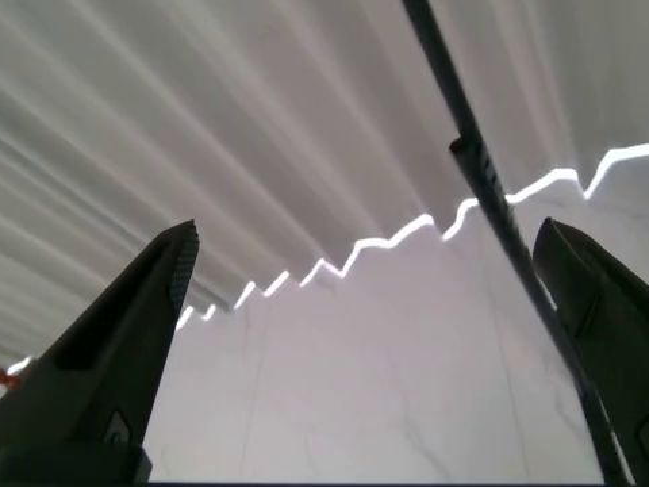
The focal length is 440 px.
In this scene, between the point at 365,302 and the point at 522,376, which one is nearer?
the point at 522,376

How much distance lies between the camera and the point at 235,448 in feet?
4.410

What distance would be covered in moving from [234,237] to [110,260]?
1.626 feet

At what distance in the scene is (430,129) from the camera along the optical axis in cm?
117.0

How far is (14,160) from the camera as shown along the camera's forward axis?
1.270m

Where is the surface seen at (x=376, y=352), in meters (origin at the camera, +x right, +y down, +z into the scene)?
(0.150, 0.313, 1.257)

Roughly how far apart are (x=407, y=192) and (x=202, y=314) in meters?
1.001

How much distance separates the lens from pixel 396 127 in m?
1.170

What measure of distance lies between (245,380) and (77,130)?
91.9 cm

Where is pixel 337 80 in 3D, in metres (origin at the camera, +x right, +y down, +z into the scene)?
(0.032, -0.402, 1.079)

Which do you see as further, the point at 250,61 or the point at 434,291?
the point at 434,291

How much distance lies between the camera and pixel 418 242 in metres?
1.419

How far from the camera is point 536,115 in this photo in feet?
3.672

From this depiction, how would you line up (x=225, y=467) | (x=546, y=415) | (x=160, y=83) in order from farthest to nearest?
(x=225, y=467) → (x=160, y=83) → (x=546, y=415)

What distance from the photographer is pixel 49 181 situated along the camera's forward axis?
4.369 feet

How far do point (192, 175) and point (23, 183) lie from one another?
1.727 feet

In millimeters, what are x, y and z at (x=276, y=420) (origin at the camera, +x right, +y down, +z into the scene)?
(-144, 533, 1320)

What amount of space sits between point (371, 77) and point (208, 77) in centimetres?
40.6

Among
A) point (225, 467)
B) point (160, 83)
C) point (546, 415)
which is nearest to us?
point (546, 415)

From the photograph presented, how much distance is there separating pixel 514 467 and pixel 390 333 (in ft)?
1.540

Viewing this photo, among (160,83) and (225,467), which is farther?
(225,467)

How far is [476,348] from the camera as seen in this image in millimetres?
1103

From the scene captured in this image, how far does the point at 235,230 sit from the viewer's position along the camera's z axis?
58.41 inches
